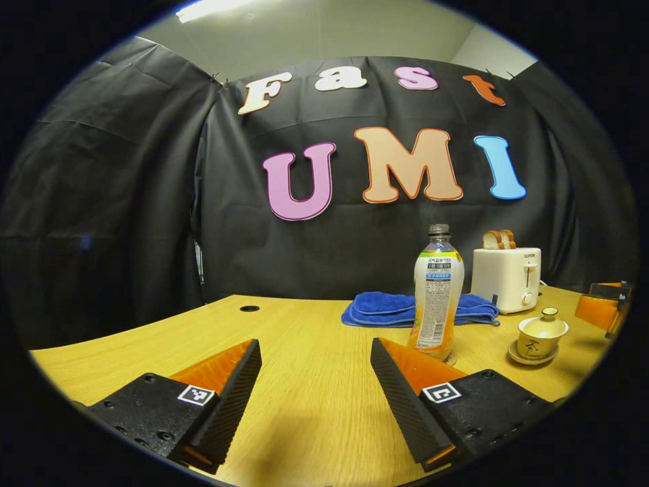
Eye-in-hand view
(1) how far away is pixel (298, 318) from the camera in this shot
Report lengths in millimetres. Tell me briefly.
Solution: 541 millimetres from the camera.
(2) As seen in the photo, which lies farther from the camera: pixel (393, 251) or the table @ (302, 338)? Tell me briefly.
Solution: Pixel (393, 251), it's more distant.
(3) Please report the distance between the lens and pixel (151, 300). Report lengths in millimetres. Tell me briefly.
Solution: Around 539 millimetres.
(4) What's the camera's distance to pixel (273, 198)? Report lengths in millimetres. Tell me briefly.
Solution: About 824 millimetres.
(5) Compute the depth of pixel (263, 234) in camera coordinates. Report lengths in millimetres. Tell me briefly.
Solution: 817 millimetres, roughly.
